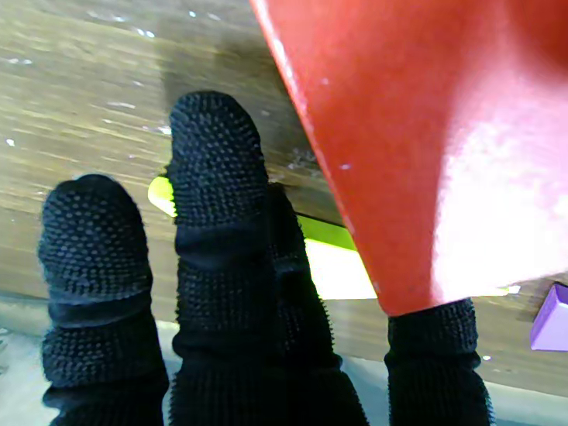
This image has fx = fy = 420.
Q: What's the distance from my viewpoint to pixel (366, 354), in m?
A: 0.379 m
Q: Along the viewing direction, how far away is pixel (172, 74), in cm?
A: 9.2 cm
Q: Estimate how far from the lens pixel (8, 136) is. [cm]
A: 13.1 cm
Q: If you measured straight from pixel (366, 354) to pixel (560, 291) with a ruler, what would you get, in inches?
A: 9.4 in
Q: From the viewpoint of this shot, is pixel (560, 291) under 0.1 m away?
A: No
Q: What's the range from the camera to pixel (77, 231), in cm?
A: 8.2 cm
